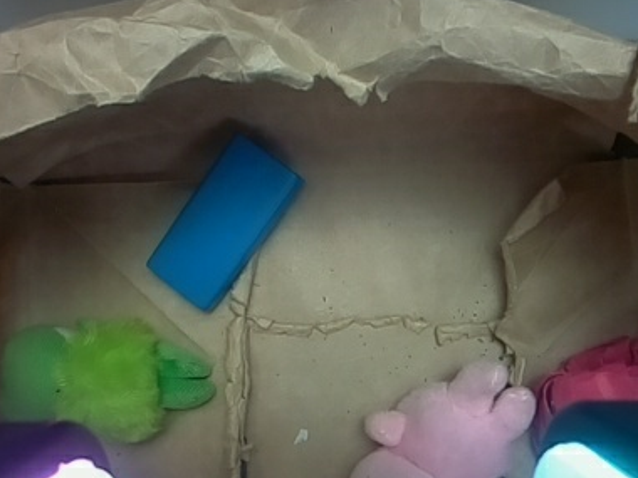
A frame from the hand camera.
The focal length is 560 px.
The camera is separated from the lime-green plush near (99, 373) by 18.2 centimetres.
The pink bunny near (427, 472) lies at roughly 18.6 centimetres from the camera.
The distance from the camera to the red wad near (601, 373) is 17.2 centimetres.
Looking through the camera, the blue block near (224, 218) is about 20.2 centimetres away.
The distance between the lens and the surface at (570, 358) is 19.9 centimetres.
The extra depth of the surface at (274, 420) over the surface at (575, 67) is 10.7 centimetres.
